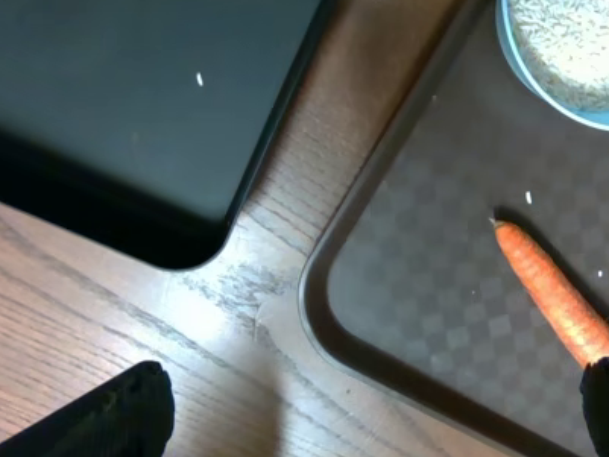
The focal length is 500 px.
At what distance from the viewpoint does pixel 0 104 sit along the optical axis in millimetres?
268

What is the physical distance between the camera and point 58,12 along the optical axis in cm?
25.6

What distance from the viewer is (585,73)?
22.3 centimetres

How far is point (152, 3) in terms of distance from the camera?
9.89 inches

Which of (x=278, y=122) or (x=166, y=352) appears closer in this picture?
(x=278, y=122)

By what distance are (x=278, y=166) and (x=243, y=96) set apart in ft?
0.13

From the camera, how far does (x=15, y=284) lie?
0.29 meters

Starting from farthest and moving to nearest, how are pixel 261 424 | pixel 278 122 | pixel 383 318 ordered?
pixel 261 424
pixel 383 318
pixel 278 122

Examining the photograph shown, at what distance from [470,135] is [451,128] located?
1.1cm

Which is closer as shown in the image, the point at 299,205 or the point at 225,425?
the point at 299,205

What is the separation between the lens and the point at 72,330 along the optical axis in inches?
11.64

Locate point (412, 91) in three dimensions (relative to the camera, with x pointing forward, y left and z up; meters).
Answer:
(0.248, -0.056, 0.071)

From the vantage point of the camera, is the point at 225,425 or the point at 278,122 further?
the point at 225,425

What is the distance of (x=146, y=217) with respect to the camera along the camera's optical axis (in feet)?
0.91

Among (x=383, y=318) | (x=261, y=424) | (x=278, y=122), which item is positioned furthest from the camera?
(x=261, y=424)

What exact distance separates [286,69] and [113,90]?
0.289ft

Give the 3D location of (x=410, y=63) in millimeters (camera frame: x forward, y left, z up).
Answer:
(248, -55, 86)

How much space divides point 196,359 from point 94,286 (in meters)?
0.07

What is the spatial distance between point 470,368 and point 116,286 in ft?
0.67

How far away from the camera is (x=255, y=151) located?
262 mm

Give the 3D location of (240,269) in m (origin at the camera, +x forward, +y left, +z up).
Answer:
(0.280, 0.034, -0.022)

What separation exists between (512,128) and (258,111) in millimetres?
134

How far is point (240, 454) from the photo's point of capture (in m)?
0.31
